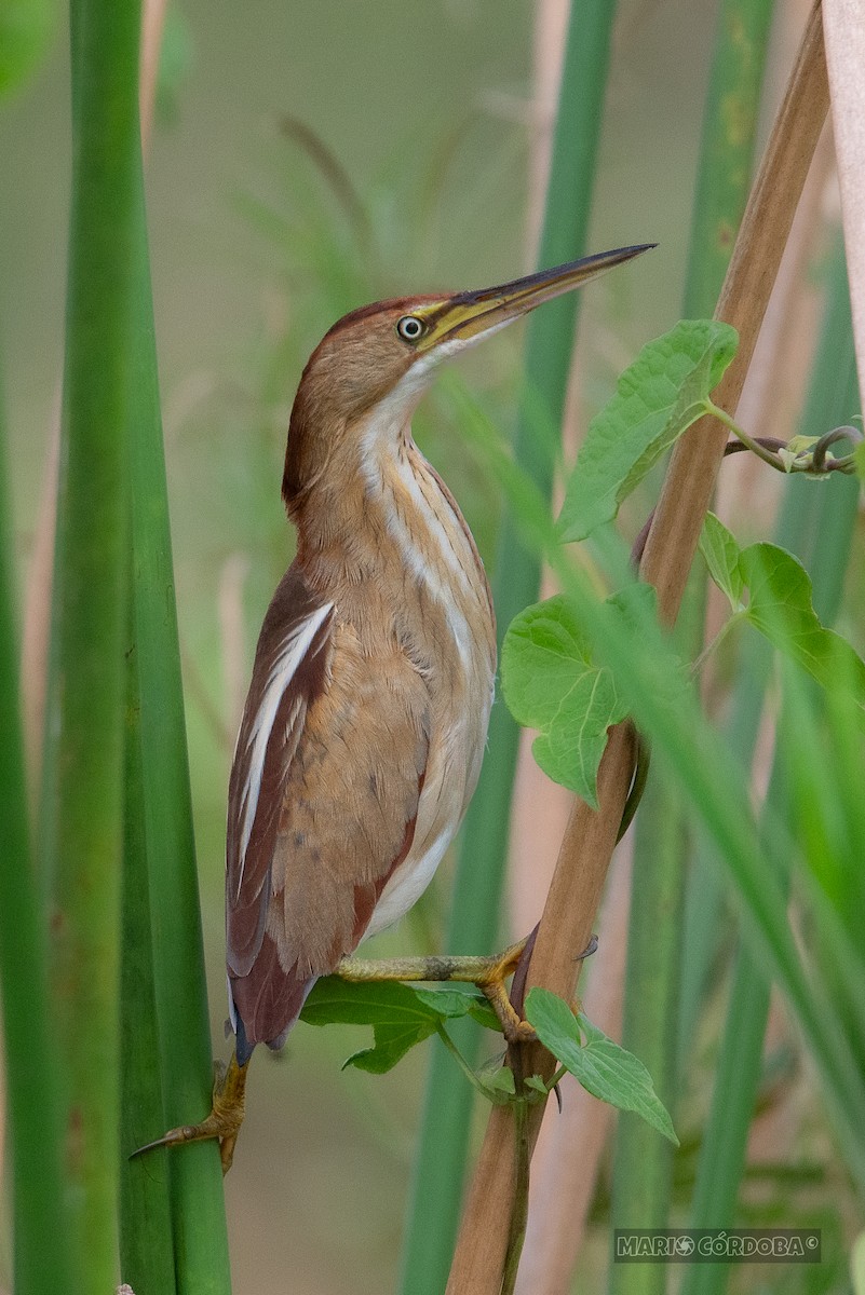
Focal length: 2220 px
Operator: the camera and the least bittern less than 10 inches apart?
[a] No
[b] Yes
Robot: a
Operator: the camera and point (328, 492) less than 40 inches apart?
[a] Yes
[b] No
Robot: a
Operator: the camera and point (372, 644) less than 40 inches apart?
[a] Yes
[b] No
Robot: a
Operator: the camera and point (508, 586) less than 12 inches apart?
[a] Yes
[b] No
Robot: b
Operator: the camera and point (387, 484) less than 40 inches apart?
[a] No
[b] Yes
Robot: b
Operator: Measure point (328, 492) to the least bittern located at (359, 680), straight line.
[a] 23.6 inches
[b] 11.5 inches
[c] 5.6 inches
[d] 2.7 inches
Robot: d
